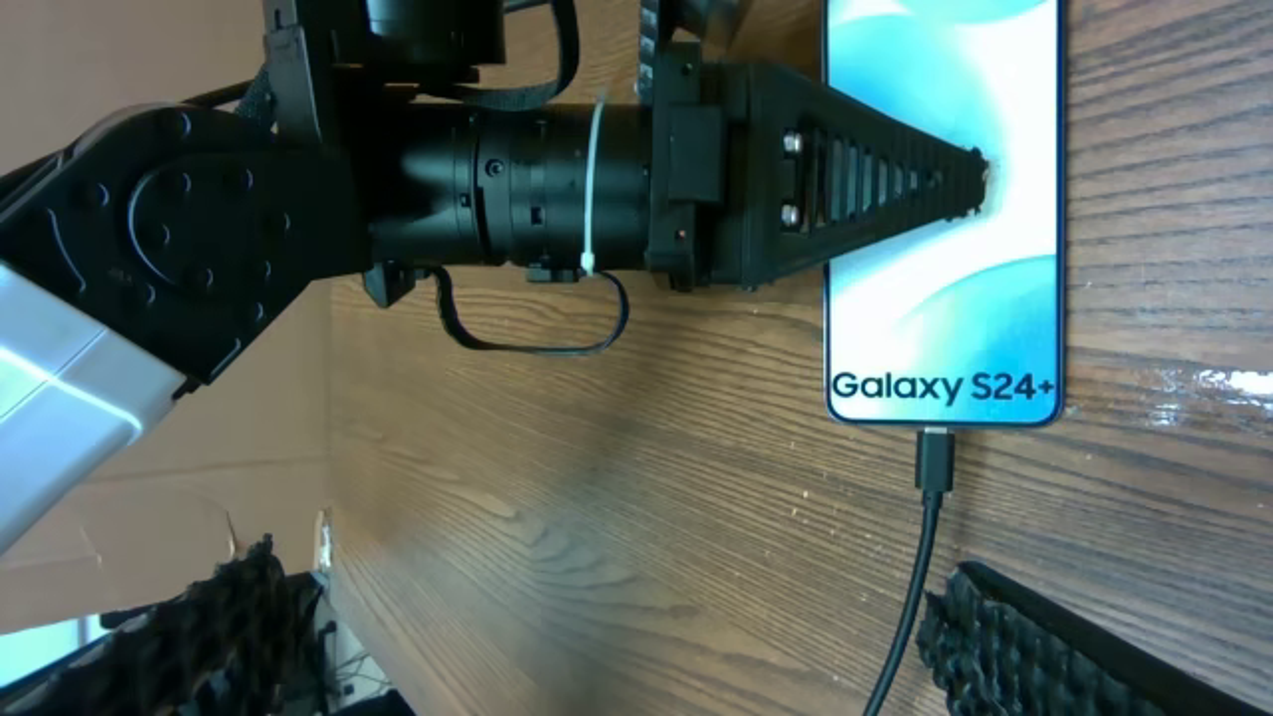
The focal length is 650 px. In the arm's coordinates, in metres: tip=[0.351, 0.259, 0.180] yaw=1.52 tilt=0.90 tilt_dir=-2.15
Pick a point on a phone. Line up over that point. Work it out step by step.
Phone: at (947, 295)
Spot straight below the gripper: (1034, 451)
Gap right in the picture ~ -0.027 m
Gap up in the picture ~ 0.055 m
Picture right, in the arm's axes = (cos(yaw), sin(yaw)) = (cos(1.52), sin(1.52)) = (0.051, 0.999)
Picture up, in the arm's axes = (-sin(yaw), cos(yaw)) = (-0.999, 0.051)
Move = gap right * picture right + gap up * picture up = -0.027 * (0.051, 0.999) + 0.055 * (-0.999, 0.051) = (-0.056, -0.024) m
New position = tip + move = (0.351, 0.259) + (-0.056, -0.024) = (0.295, 0.235) m
Length of the move = sqrt((-0.056)**2 + (-0.024)**2) = 0.061 m
Lined up before the move (within 0.02 m)? 0.061 >= 0.02, so no
